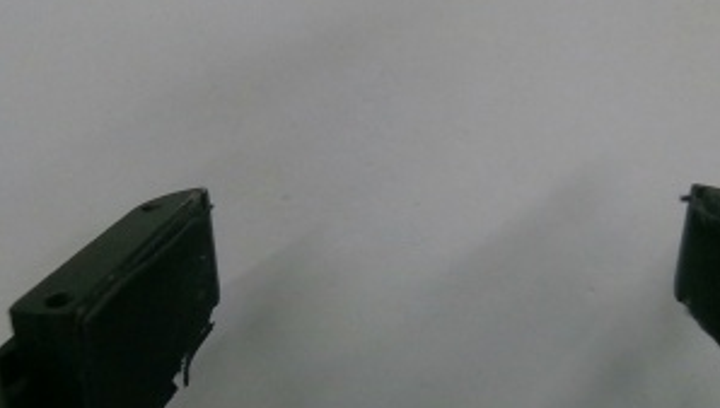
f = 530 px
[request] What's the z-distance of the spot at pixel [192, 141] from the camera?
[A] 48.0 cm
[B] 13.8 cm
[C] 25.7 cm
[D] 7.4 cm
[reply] [B] 13.8 cm
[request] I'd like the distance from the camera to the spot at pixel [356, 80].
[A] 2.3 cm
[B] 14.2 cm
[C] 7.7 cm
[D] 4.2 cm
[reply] [B] 14.2 cm
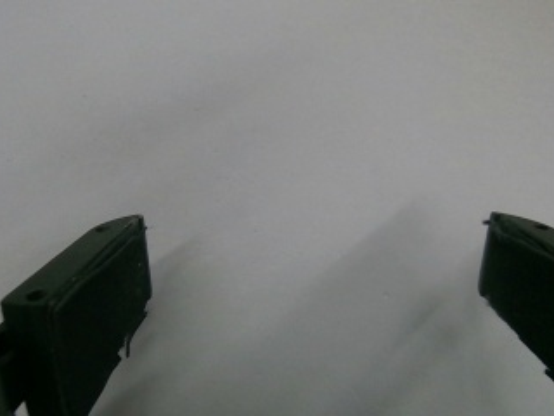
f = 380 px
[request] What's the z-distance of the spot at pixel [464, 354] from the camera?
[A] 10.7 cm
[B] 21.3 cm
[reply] [A] 10.7 cm
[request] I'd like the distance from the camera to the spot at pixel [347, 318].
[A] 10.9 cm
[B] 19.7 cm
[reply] [A] 10.9 cm
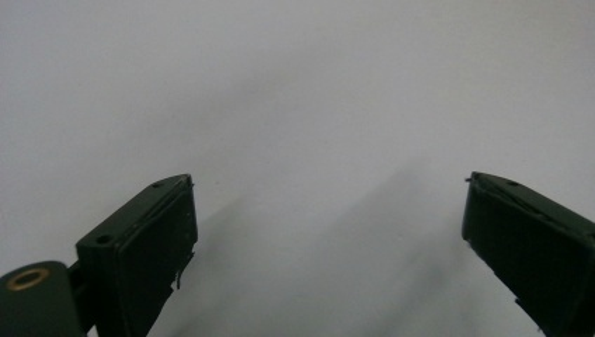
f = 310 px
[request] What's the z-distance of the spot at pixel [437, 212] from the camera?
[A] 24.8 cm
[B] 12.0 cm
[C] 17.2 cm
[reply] [B] 12.0 cm
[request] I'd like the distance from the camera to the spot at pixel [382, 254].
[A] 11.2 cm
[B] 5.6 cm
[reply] [A] 11.2 cm
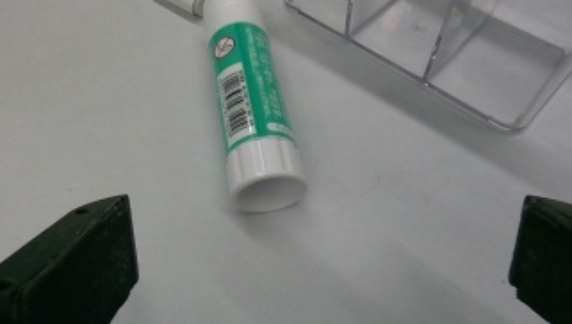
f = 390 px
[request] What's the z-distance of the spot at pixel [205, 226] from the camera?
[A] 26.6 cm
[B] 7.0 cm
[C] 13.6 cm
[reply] [C] 13.6 cm
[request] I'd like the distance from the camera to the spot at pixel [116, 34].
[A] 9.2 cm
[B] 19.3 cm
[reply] [B] 19.3 cm
